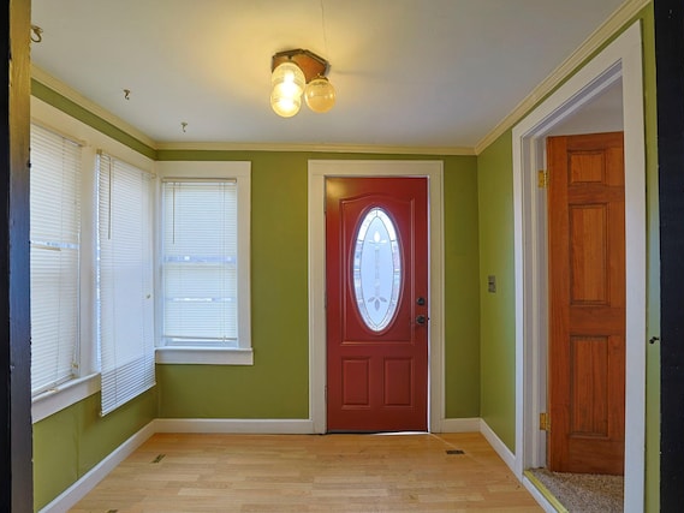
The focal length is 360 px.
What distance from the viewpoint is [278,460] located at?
2.49m

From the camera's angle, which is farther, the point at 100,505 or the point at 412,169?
the point at 412,169

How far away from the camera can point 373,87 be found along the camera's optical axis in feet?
6.35

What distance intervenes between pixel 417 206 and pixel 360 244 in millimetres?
574

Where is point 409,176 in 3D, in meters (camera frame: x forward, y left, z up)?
(2.94, -0.56, 0.66)

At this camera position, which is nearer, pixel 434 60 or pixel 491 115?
pixel 434 60

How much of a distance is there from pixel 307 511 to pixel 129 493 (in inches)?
42.6

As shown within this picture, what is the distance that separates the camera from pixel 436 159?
9.61 ft

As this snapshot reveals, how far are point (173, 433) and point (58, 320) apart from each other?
4.71 ft

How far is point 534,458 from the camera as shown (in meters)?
2.16

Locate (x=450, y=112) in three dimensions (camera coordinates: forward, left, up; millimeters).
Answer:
(2256, -687, 913)

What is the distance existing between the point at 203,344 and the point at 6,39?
2.70m

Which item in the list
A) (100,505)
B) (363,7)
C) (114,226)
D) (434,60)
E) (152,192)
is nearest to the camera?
(363,7)

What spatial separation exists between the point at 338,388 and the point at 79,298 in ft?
6.21

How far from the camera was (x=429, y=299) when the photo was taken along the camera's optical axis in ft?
9.56

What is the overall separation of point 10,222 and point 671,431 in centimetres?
124

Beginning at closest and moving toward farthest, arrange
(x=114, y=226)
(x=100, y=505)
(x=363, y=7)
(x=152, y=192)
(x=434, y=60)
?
(x=363, y=7)
(x=434, y=60)
(x=100, y=505)
(x=114, y=226)
(x=152, y=192)

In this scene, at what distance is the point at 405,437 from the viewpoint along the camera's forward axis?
2.82 metres

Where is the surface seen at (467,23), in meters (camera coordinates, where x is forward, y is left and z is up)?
(1.42, -0.50, 0.93)

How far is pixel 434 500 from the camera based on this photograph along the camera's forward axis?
2.05m

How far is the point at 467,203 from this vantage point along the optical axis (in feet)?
9.62

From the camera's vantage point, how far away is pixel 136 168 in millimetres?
2649
